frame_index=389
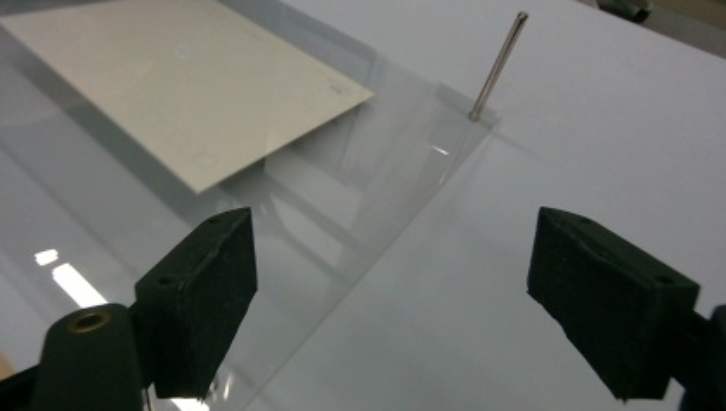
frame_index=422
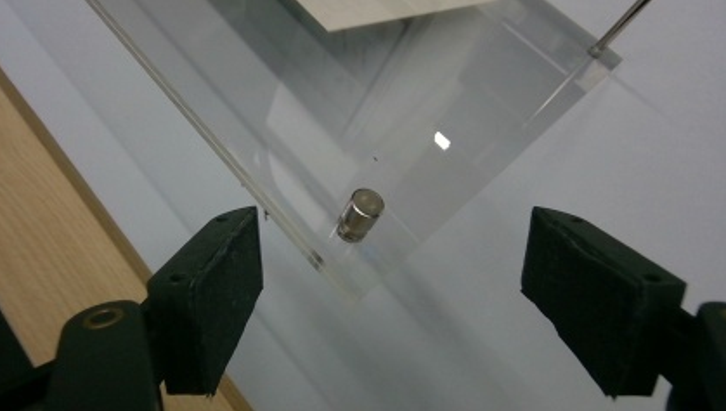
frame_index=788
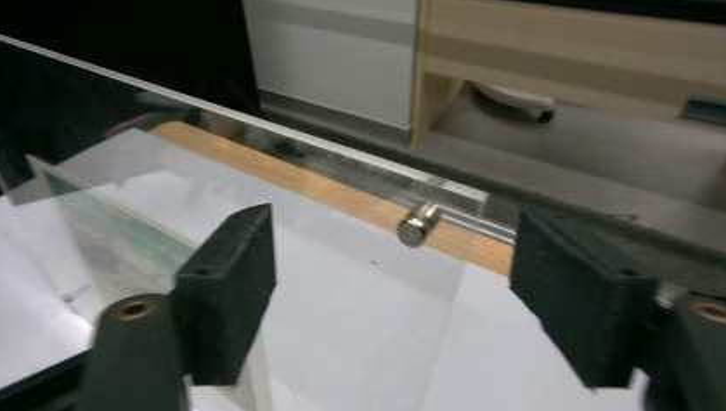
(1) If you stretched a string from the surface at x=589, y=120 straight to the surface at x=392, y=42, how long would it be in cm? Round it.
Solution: 97 cm
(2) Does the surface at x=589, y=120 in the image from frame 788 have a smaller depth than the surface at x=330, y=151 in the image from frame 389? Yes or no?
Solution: no
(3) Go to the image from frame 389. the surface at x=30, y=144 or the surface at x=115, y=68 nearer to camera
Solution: the surface at x=30, y=144
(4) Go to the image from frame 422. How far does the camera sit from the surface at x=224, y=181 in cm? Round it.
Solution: 14 cm
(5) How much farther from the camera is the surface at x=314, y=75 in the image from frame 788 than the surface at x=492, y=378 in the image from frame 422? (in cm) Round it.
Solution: 147 cm
